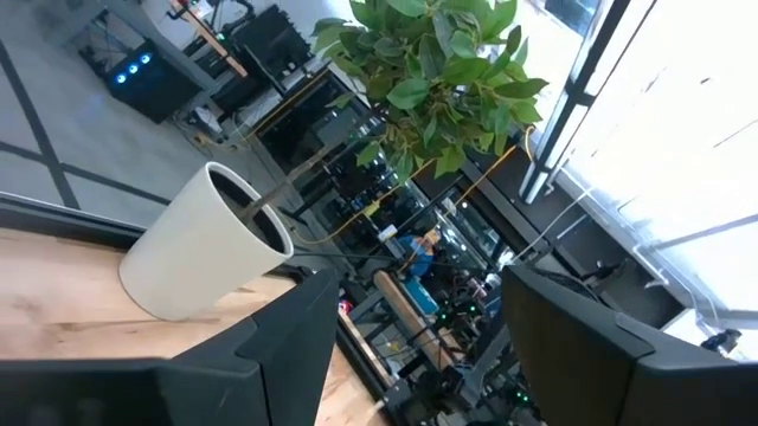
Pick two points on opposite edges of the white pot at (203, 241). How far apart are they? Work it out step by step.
Real span ~ 10.8 cm
Opposite edges: (162, 213), (237, 288)
Span in the image = sqrt((237 - 162)**2 + (288 - 213)**2) = 106 px
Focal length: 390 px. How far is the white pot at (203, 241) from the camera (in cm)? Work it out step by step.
Depth = focal length * real span / span in the image = 390 * 10.8 / 106 = 39.7 cm
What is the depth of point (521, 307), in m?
0.092
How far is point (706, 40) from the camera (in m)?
2.356
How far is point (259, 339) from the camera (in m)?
0.066
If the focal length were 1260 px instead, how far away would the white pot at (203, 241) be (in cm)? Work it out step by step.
Depth = focal length * real span / span in the image = 1260 * 10.8 / 106 = 128.4 cm
